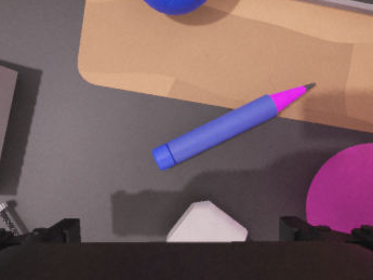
distance camera to the bolt at (x=5, y=216):
14.7 centimetres
the plug at (x=207, y=225) distance to camera:
15.0 centimetres
viewer distance to the marker at (x=225, y=126):
14.7 centimetres
pixel (x=67, y=205) depth value:
15.5 centimetres
pixel (x=269, y=225) z distance from camera:
16.6 centimetres
